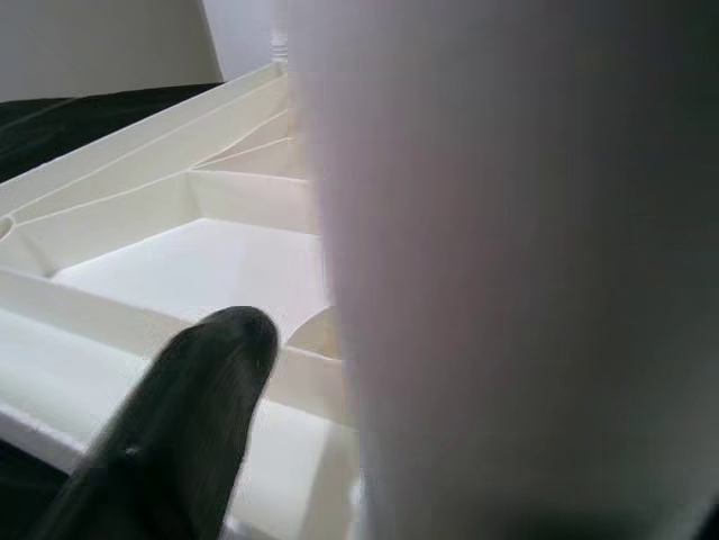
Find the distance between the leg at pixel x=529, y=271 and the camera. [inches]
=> approximately 2 inches
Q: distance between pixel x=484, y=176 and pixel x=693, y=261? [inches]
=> approximately 1 inch
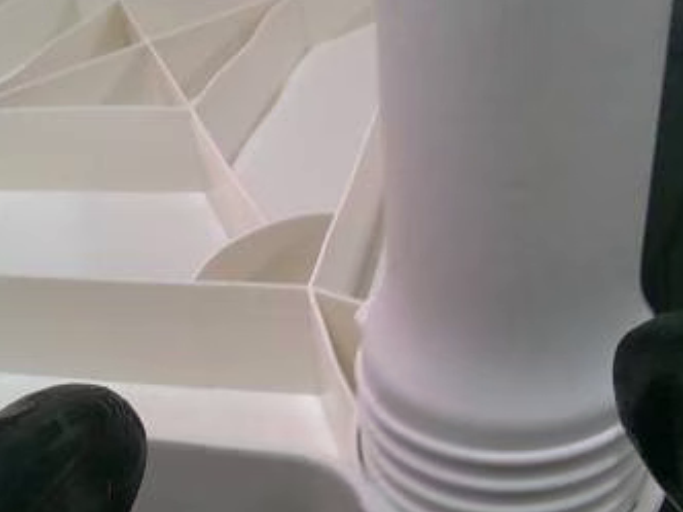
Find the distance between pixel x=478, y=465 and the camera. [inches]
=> approximately 4 inches
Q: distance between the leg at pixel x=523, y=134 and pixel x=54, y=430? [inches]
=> approximately 2 inches
